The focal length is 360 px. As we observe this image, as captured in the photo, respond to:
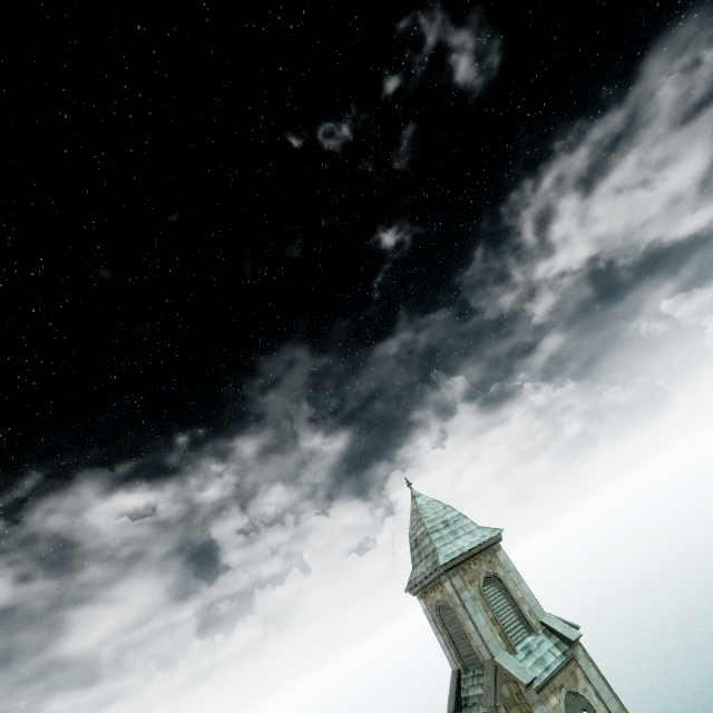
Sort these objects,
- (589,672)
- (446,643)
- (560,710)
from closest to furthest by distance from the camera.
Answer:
(560,710) < (589,672) < (446,643)

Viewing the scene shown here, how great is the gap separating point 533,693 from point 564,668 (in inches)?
99.5

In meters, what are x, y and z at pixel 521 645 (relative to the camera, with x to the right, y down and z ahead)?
(9.29, 16.23, 20.02)

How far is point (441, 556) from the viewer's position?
874 inches

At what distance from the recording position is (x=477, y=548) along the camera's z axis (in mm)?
23125

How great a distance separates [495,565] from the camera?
2294 centimetres

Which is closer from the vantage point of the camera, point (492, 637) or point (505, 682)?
point (505, 682)

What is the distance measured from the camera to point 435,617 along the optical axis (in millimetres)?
23391

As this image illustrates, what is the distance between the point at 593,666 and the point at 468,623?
22.2 ft

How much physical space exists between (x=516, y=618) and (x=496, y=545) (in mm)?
4036

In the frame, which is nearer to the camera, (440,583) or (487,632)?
(487,632)

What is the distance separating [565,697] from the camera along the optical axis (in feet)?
59.9

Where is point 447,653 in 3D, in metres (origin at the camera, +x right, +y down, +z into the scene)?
(5.78, 18.89, 22.69)

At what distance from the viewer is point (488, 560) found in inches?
906

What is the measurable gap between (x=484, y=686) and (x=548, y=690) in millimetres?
3171

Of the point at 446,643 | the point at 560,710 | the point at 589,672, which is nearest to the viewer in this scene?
the point at 560,710

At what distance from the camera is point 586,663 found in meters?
19.5

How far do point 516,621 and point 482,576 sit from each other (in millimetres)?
2705

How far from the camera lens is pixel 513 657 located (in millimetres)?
19047

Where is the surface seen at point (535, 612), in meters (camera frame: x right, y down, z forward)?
(10.78, 15.42, 21.50)

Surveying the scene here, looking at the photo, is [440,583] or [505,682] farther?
[440,583]

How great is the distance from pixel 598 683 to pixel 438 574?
9.30 m

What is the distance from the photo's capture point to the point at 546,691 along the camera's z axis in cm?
1816
